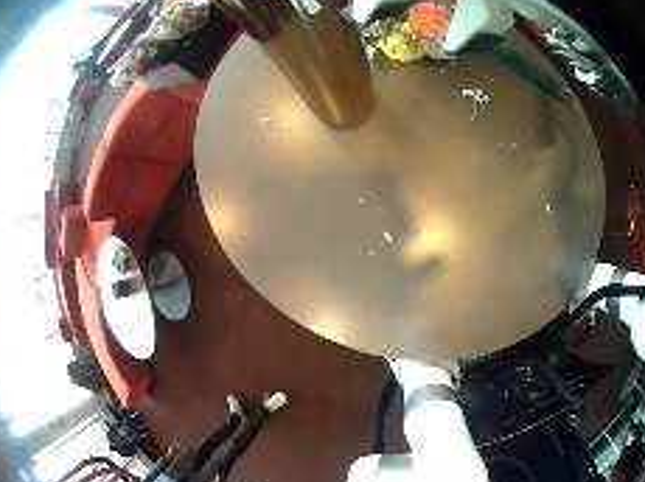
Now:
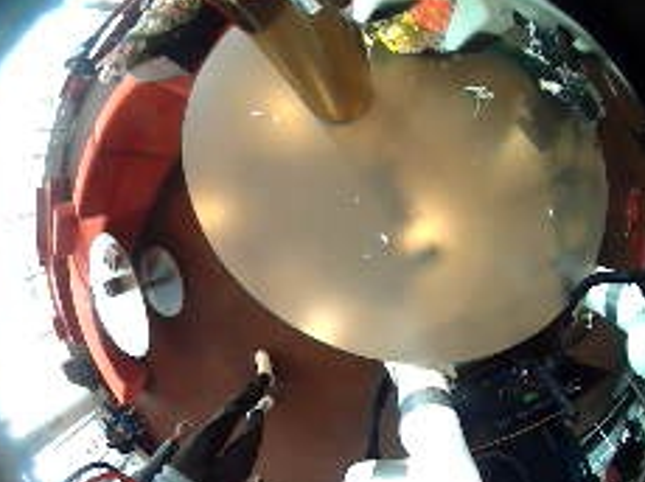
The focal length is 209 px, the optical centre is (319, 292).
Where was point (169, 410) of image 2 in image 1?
[172, 414]
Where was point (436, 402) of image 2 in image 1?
[440, 398]
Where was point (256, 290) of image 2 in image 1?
[263, 290]
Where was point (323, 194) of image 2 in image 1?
[330, 197]
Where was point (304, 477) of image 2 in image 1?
out of view
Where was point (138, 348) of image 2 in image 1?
[144, 351]
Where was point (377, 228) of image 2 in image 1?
[381, 228]
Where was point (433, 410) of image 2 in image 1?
[438, 406]
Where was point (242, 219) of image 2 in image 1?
[251, 221]
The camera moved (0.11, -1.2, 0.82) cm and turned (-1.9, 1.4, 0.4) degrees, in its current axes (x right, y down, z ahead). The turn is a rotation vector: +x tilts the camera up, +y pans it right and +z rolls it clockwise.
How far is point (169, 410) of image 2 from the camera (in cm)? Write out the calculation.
Match in image 1: (172, 414)
Lens distortion: too large to triangulate
Depth ≈ 215.1 cm
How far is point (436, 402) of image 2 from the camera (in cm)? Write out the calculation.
Match in image 1: (440, 398)
Lens distortion: too large to triangulate
Depth ≈ 27.4 cm
